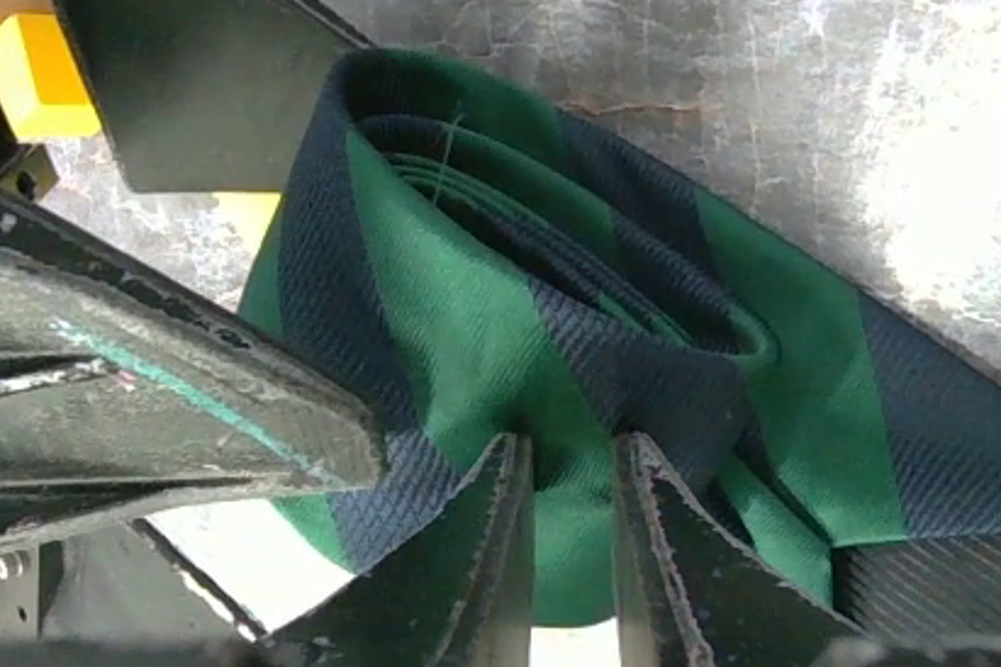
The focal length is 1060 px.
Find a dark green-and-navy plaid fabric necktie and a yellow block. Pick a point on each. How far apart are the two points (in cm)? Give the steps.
Dark green-and-navy plaid fabric necktie: at (507, 276), depth ~ 13.5 cm
Yellow block: at (25, 57), depth ~ 26.7 cm
Difference in the image plane ~ 14.7 cm
Depth difference = 26.7 - 13.5 = 13.2 cm
Straight-line distance = sqrt(difference in the image plane**2 + depth difference**2) = sqrt(14.7**2 + 13.2**2) = 19.8 cm
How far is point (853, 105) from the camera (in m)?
0.158
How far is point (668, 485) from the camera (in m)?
0.120
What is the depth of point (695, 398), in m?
0.146
